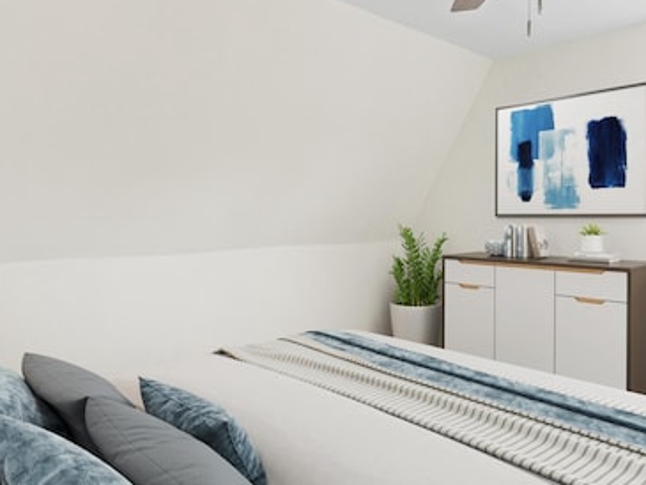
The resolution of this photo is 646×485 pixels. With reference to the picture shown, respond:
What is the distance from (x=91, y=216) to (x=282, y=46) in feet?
4.65

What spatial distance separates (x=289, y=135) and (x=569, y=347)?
7.19 feet

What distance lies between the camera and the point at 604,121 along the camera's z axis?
370 cm

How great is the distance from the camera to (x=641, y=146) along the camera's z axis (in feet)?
11.6

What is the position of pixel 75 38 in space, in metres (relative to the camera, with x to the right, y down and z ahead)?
(-1.09, -0.91, 2.60)

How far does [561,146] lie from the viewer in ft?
12.9

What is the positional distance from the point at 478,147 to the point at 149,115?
2.61 metres

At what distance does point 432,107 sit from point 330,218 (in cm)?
116

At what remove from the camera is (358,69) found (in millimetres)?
3662

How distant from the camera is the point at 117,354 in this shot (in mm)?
3523

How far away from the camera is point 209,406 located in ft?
4.74

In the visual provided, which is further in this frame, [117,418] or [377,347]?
[377,347]

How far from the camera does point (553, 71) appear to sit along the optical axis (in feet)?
13.1

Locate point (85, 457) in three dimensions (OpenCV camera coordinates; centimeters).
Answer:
(-38, 35, 98)

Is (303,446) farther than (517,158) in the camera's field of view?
No

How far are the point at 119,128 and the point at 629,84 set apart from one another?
3.10 metres

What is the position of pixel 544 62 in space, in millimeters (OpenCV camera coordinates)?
(1606, -1303, 4048)

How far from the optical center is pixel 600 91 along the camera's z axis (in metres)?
3.71

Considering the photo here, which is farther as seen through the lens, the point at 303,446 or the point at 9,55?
the point at 9,55

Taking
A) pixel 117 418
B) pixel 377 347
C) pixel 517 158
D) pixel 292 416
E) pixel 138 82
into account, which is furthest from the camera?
pixel 517 158

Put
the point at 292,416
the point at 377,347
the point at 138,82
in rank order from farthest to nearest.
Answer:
1. the point at 138,82
2. the point at 377,347
3. the point at 292,416

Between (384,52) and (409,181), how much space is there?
1315 mm

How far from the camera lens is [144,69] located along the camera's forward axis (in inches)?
113
